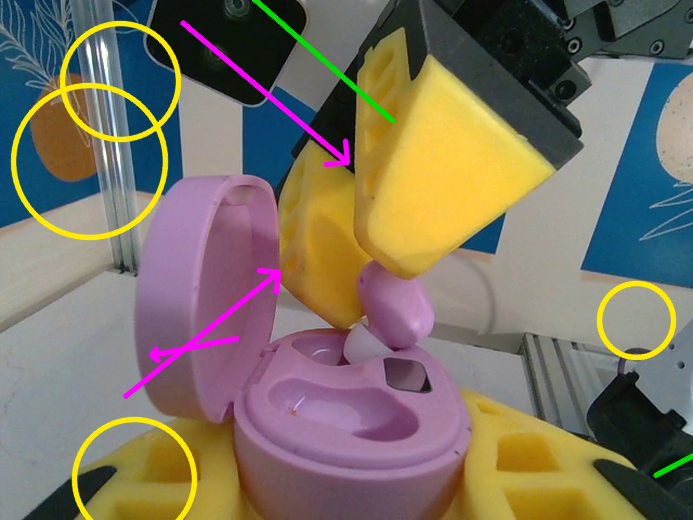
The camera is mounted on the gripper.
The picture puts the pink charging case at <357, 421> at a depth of 7.1 cm.
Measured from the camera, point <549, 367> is 61.1 cm away.
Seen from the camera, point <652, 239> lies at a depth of 59.0 cm.
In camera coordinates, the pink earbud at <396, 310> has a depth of 8.5 cm.
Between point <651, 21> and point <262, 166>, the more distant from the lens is point <262, 166>.
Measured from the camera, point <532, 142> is 8.4 cm away.
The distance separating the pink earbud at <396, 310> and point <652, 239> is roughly 65.6 cm.
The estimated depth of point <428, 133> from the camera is 7.8 cm.
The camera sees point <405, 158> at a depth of 7.8 cm.
